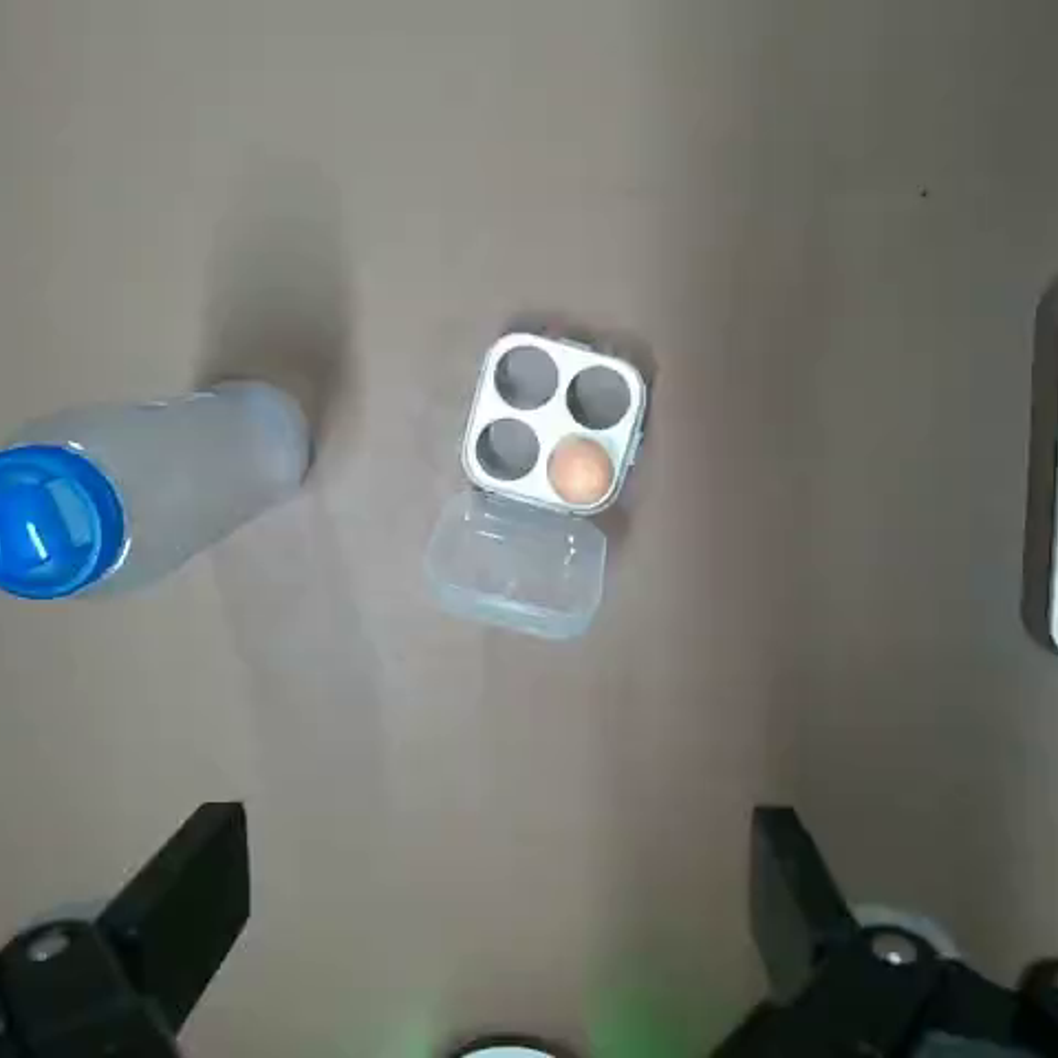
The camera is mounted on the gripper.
1. Suppose the egg carton seen at (549, 391) and the brown egg seen at (578, 468) traded containers that were each made to measure. Which would end up with spare room, the brown egg seen at (578, 468) or the egg carton seen at (549, 391)?
The brown egg.
2. Would recording the width of the brown egg seen at (578, 468) in place of the width of the egg carton seen at (549, 391) underestimate or overestimate the true width of the egg carton seen at (549, 391)?
Underestimate.
